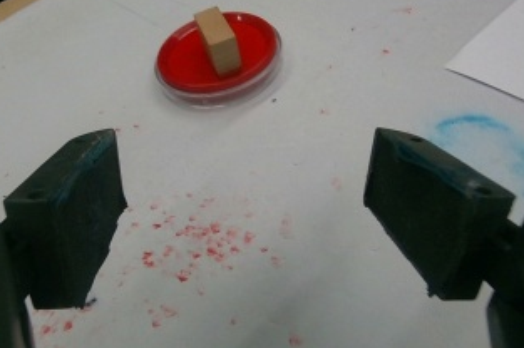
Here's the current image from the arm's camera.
### Estimate the small wooden block's real width, not how big it looks in the image. [cm]
1.6 cm

### Measure the small wooden block for me, longest side.
A) 7.1 cm
B) 3.8 cm
B

